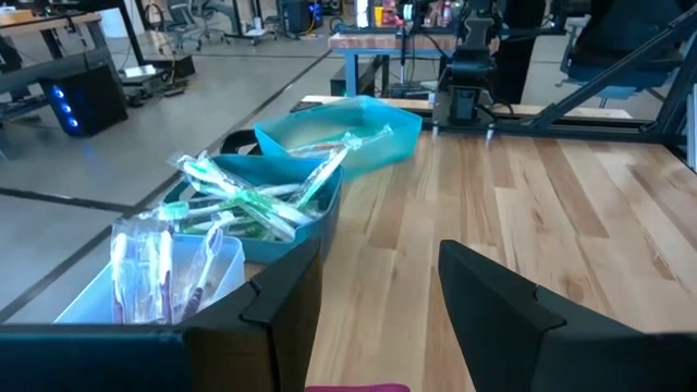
How far off is the blue bin at 265,170 from whoever took this picture? Use centimetres. Roughly is fine. Just the number.
=> 50
Tell me the sideways offset of the blue bin at 265,170 relative to the end effector. Use centimetres. Roughly is fine.
=> left 13
